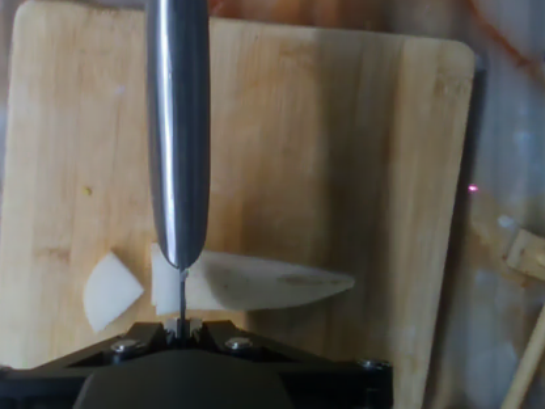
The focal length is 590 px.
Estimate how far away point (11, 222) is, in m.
0.314
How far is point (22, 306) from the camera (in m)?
0.319
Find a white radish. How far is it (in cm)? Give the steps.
Pixel: (113, 292)
Opposite edges: (85, 310), (128, 271)
Size in the image = sqrt((128 - 85)^2 + (310 - 271)^2) = 58 px
True size: about 3.2 cm
Distance from the camera = focal length * true size / size in the image = 590 * 3.2 / 58 = 32.6 cm
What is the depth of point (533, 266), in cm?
31.4
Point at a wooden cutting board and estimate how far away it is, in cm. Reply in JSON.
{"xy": [339, 119], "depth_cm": 30.4}
